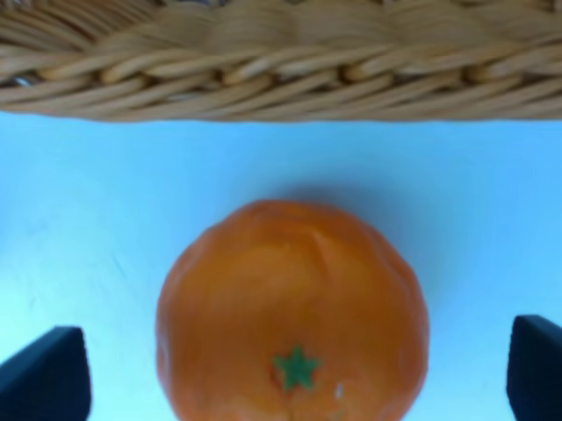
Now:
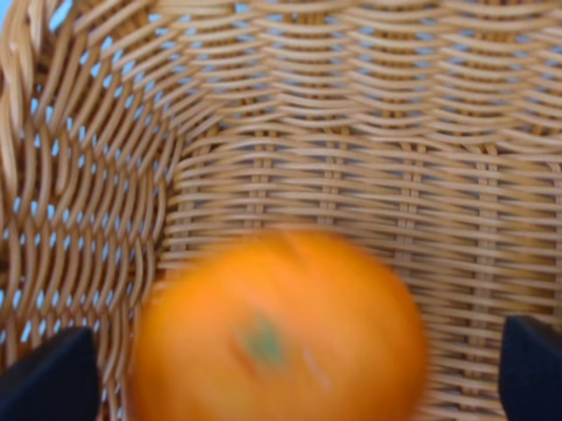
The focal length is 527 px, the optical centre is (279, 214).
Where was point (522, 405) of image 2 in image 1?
on the gripper
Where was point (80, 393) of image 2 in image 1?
on the gripper
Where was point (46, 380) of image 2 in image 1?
on the gripper
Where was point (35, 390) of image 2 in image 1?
on the gripper
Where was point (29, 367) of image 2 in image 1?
on the gripper
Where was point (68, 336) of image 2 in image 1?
on the gripper
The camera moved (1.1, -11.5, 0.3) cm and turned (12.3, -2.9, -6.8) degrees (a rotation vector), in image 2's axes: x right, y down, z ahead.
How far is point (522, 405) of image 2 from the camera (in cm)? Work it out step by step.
Same point in image 1: it moves with the camera, so can't triangulate
Depth ≈ 11.0 cm
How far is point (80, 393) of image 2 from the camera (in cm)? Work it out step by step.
Same point in image 1: it moves with the camera, so can't triangulate
Depth ≈ 11.0 cm
